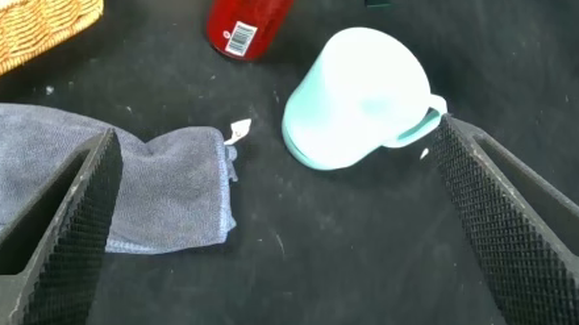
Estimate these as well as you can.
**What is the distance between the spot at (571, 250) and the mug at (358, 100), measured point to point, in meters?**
0.20 meters.

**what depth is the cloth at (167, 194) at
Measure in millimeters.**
248 millimeters.

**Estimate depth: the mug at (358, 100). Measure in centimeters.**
28 centimeters.

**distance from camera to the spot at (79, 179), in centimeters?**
9 centimeters.

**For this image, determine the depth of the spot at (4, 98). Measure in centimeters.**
27 centimeters.

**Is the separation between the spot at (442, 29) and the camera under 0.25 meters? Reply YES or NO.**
NO.

